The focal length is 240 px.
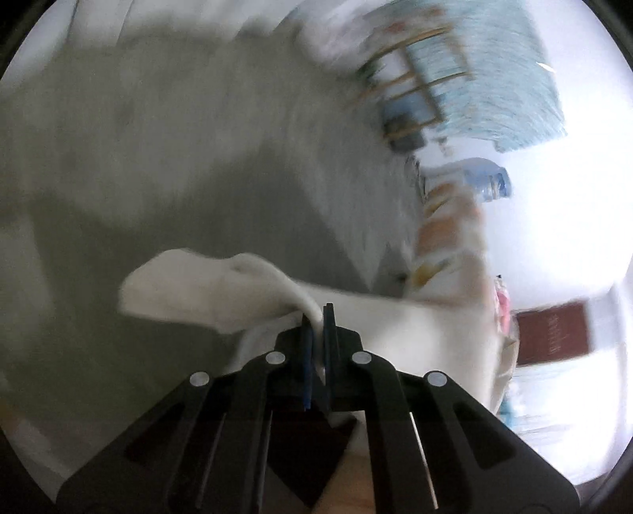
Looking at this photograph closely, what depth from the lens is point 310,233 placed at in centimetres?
67.9

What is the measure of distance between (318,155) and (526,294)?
2.984m

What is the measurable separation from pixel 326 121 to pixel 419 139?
0.866 meters

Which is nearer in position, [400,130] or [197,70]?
[197,70]

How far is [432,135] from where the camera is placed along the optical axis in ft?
5.228

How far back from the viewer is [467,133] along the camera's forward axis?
1434mm

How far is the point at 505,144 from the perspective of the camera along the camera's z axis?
4.336 feet

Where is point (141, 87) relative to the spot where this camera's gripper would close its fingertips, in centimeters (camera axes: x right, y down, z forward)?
(-39.9, -41.0, 20.7)

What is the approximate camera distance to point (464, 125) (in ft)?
4.596

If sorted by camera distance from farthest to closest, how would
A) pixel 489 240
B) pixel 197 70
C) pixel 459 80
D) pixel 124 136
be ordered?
pixel 489 240 → pixel 459 80 → pixel 197 70 → pixel 124 136

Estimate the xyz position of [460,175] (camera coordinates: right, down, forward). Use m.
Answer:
(1.154, -0.638, 1.664)

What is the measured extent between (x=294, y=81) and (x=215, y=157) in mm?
534

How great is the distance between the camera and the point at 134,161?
0.339m

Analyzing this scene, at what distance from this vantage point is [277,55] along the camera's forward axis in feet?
2.318

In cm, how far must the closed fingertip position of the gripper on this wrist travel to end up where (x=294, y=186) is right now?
58.2

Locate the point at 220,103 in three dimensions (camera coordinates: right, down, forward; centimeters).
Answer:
(-25.2, -39.0, 50.5)

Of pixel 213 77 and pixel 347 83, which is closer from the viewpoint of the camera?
pixel 213 77

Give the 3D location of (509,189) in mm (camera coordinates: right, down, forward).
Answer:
(1523, -513, 1450)

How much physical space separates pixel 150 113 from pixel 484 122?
196.8 centimetres

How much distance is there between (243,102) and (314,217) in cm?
40.0

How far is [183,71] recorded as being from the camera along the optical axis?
42.4 centimetres

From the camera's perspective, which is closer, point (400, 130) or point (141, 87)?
point (141, 87)

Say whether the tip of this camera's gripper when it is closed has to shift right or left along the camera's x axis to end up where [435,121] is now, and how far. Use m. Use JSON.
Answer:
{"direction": "right", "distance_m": 0.645}

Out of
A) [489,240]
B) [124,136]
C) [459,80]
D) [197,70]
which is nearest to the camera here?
[124,136]

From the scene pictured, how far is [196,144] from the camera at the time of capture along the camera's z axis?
448 millimetres

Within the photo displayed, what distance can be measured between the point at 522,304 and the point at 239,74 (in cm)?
353.5
